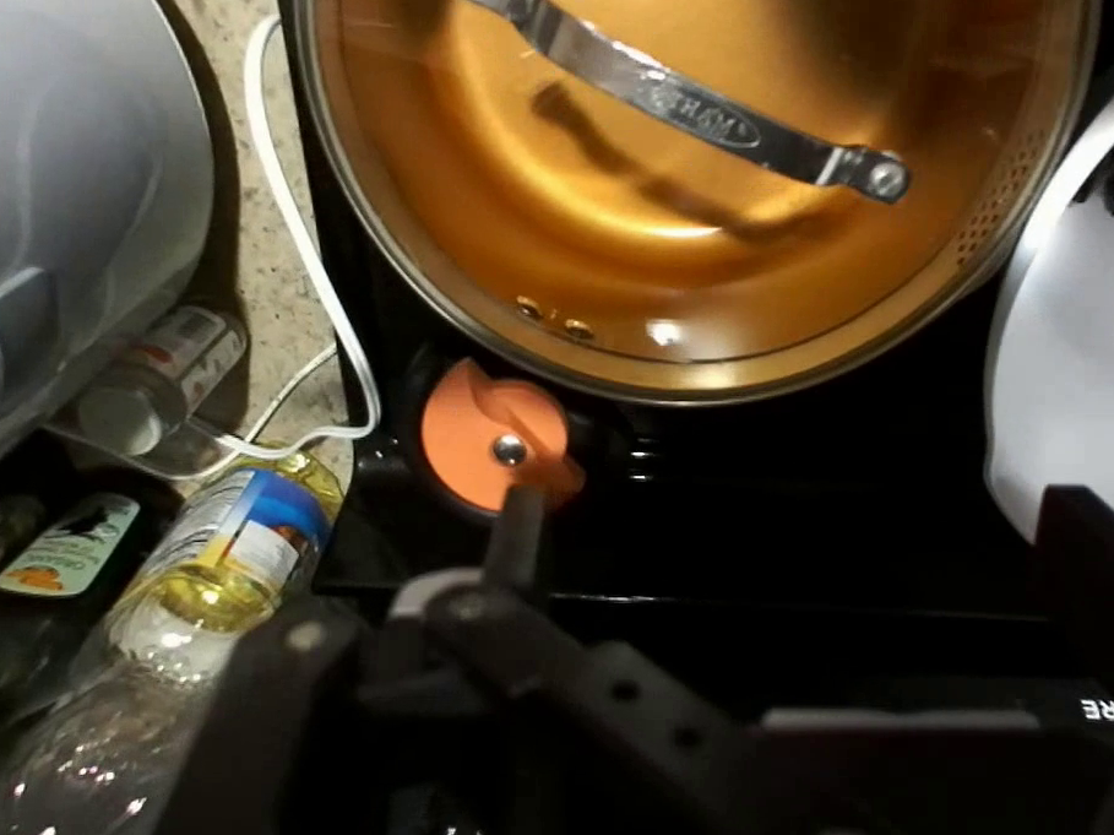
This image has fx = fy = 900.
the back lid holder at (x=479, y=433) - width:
0.06 meters
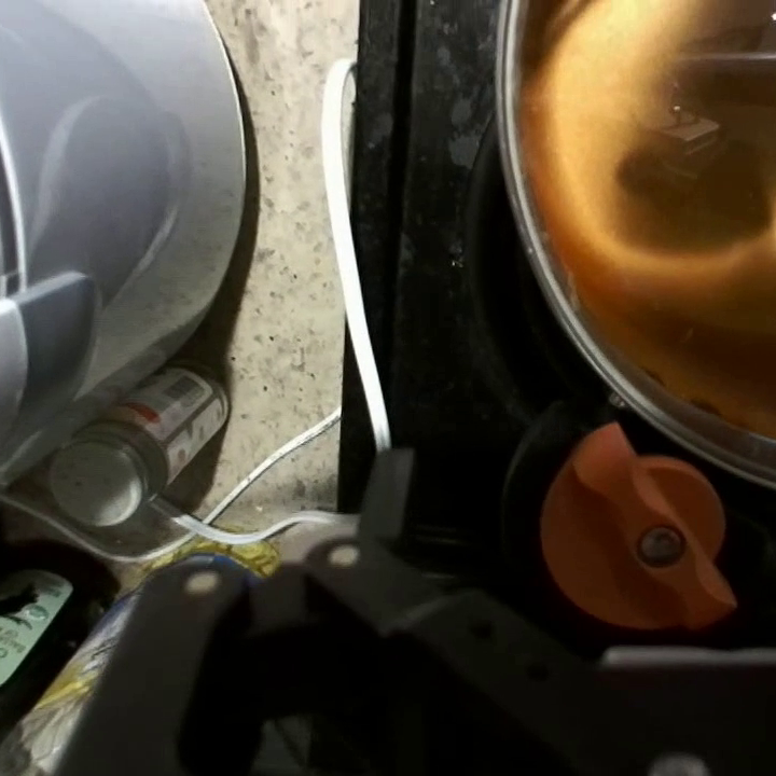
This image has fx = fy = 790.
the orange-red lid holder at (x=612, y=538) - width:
0.06 meters
